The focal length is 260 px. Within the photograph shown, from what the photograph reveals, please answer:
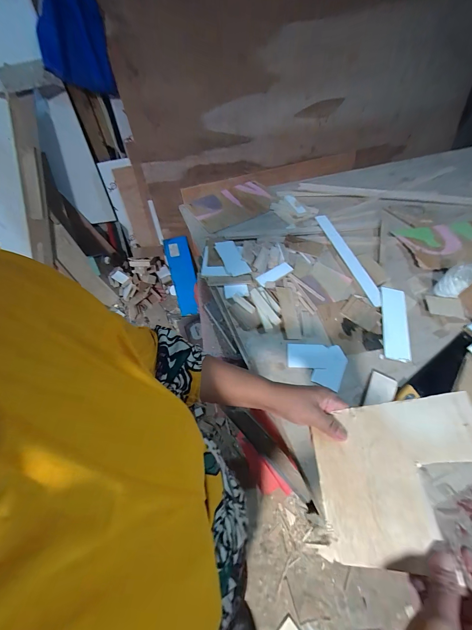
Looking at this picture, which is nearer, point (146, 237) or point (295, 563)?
point (295, 563)

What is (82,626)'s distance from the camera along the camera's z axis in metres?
0.129

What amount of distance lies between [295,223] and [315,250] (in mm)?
168

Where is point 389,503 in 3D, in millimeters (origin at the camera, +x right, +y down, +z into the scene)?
(178, 218, 300)

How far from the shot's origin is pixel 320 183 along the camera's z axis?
106.7cm

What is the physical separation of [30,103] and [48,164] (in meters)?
0.229

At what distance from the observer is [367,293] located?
75.1 cm

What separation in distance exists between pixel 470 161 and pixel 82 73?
1.681 metres

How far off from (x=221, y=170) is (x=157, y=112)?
37.8cm

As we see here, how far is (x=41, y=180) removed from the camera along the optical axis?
1185mm

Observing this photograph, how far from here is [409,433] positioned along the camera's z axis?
30.9 centimetres

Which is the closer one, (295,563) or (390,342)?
(390,342)

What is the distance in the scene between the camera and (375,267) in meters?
0.821

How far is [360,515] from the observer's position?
31.2 cm

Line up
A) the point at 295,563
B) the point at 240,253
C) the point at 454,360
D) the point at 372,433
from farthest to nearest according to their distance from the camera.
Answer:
1. the point at 295,563
2. the point at 240,253
3. the point at 454,360
4. the point at 372,433

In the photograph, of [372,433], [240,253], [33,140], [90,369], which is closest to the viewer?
[90,369]

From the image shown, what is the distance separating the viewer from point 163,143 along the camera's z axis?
3.905 feet

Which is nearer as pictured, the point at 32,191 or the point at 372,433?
the point at 372,433

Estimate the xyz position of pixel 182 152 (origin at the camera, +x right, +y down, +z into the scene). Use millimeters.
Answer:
(-250, -763, 1214)

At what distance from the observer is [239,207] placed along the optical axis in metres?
1.063

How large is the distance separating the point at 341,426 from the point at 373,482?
0.223ft

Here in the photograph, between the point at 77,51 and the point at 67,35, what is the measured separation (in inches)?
1.62

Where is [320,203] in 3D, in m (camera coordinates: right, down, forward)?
(0.337, -0.444, 1.029)
